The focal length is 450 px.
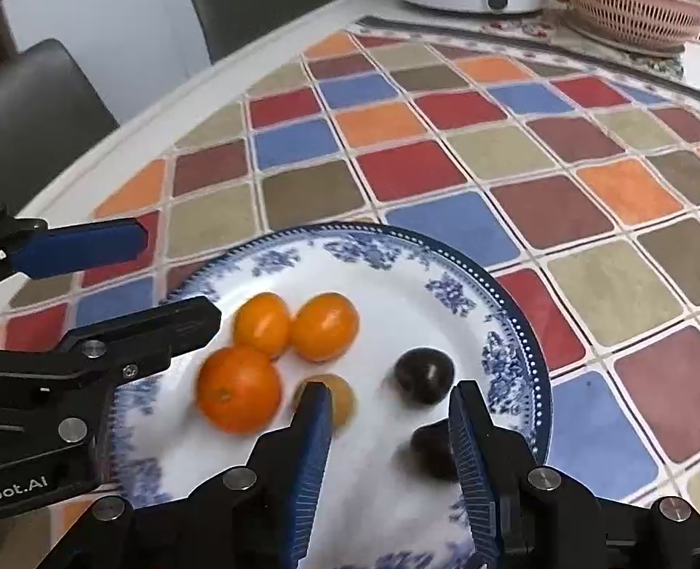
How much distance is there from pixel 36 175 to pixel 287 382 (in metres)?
0.715

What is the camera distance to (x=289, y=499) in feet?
0.256

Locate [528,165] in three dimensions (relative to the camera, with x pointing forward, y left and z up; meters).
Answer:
(0.314, -0.135, 0.091)

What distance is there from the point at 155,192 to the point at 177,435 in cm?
22.4

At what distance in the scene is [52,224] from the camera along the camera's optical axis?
0.351 meters

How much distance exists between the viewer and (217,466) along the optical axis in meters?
0.194

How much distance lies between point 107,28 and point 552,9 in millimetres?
908

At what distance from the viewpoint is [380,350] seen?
8.86 inches

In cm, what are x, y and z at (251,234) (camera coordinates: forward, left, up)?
(29.9, 6.7, 3.4)

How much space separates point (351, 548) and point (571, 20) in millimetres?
699

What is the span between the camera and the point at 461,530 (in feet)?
0.511

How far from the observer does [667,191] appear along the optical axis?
0.279 meters

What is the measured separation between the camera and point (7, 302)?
292 mm

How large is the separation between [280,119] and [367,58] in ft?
0.518

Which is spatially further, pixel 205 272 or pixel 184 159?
pixel 184 159

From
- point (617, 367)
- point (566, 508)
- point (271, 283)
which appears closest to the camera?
point (566, 508)

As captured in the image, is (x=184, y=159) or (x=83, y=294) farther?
(x=184, y=159)

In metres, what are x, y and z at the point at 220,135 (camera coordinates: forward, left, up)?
(0.398, 0.124, 0.140)

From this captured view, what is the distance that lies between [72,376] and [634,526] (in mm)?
127

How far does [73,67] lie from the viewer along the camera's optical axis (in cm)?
63.7

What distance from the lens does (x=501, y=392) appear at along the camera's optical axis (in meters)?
0.193

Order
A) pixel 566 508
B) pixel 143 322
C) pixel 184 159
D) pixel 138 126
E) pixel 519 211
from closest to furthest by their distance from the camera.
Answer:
pixel 566 508 < pixel 143 322 < pixel 519 211 < pixel 184 159 < pixel 138 126

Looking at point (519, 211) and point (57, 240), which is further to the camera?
point (519, 211)
